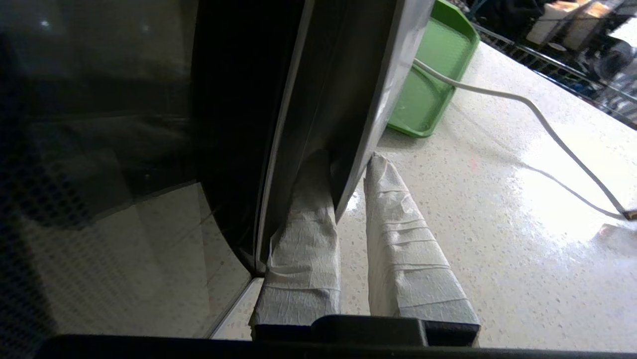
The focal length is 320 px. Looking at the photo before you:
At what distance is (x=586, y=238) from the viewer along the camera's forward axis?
360mm

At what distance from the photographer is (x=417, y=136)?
364mm

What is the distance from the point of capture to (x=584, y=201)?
0.399 m

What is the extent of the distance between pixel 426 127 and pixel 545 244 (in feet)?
0.587

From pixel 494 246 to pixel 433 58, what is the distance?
305 millimetres

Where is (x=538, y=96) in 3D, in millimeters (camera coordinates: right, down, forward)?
(364, -139, 528)

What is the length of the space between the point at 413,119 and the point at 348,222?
6.95 inches

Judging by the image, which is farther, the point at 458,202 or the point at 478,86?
the point at 478,86

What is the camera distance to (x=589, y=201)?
15.80 inches

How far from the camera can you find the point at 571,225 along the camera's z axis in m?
0.366

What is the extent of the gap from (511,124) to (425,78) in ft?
0.456

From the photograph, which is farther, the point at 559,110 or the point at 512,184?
the point at 559,110

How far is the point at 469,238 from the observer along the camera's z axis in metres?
0.311

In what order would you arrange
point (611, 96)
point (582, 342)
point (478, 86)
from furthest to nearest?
point (611, 96) > point (478, 86) > point (582, 342)

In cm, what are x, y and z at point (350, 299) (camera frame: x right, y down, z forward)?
(2.4, 9.2, 24.8)

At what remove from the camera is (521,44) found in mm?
907

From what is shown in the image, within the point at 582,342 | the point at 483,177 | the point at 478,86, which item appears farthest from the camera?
the point at 478,86

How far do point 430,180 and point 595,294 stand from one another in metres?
0.197

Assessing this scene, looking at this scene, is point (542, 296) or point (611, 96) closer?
point (542, 296)

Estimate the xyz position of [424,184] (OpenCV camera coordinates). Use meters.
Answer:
(0.109, 0.005, 0.335)

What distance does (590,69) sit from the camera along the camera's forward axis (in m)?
0.850

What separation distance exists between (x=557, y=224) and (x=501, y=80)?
266mm

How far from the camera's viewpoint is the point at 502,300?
28.0 cm
